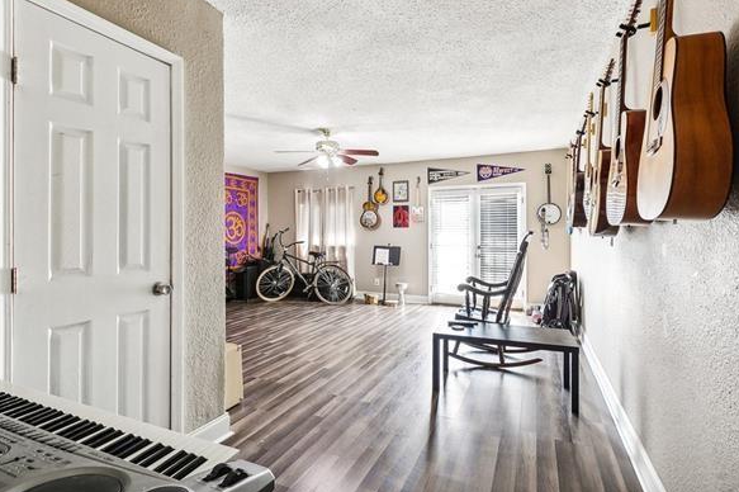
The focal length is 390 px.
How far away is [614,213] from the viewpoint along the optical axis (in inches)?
64.0

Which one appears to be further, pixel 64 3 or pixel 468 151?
pixel 468 151

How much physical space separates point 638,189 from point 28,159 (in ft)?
6.81

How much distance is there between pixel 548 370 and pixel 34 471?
3.30 m

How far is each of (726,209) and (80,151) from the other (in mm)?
2137

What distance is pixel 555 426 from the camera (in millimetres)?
2224

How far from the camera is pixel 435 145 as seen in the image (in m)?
5.25

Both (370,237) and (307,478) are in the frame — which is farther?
(370,237)

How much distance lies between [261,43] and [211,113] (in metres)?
0.79

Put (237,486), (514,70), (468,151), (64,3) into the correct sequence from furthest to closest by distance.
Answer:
(468,151) > (514,70) > (64,3) > (237,486)

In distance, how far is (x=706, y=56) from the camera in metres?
0.94

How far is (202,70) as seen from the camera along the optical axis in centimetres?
204

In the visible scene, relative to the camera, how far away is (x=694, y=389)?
1192mm

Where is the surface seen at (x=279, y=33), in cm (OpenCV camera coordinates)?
(-56, -134, 243)

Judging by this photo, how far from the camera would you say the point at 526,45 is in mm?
2497

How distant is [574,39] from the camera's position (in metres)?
2.42

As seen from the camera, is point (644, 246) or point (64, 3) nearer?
point (64, 3)

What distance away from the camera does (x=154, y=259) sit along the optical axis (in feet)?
5.90

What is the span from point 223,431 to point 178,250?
3.40ft

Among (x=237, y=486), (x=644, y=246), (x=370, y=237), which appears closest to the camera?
(x=237, y=486)

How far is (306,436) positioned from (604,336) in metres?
2.17

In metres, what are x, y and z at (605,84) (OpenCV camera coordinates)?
(1.29, -0.89, 2.07)

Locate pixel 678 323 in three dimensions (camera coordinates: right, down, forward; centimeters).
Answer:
(107, 27, 132)
